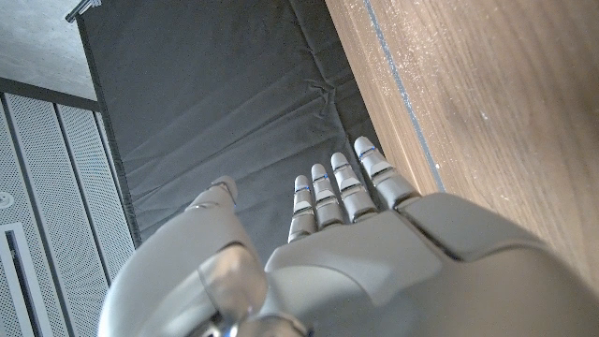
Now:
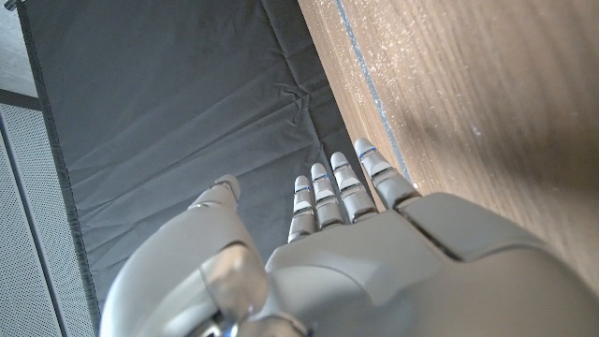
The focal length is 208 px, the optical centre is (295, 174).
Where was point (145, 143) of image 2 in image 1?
[187, 136]
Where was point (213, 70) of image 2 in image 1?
[246, 69]
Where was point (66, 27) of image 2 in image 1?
[118, 35]
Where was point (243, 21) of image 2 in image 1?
[273, 22]
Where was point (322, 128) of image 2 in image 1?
[347, 120]
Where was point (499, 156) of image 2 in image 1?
[500, 134]
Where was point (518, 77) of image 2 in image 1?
[509, 77]
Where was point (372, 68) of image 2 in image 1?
[400, 66]
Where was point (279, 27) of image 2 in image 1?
[307, 26]
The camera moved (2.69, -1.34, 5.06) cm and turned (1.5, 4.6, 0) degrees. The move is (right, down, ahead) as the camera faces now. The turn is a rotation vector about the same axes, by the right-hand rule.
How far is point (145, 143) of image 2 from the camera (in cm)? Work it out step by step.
In image 1: (187, 136)
Lens distortion: small
With the camera's turn undone = (187, 136) rotated by (-1.5, -4.6, 0) degrees = (165, 140)
Disparity in x = 165 - 145 = 20 px
Pixels from centre = 165 - 295 = -130 px
Depth = (focal length * move right - pixels from centre * move ahead) / disparity = (208 * 2.69 - (-130) * 5.06) / 20 = (559.52 - (-657.8)) / 20 = 1217.32 / 20 = 60.9 cm
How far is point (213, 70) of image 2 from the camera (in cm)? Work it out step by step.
In image 1: (246, 69)
Lens distortion: small, but non-square pixels can throw off triangulation
Depth by eye ≈ 57.2 cm
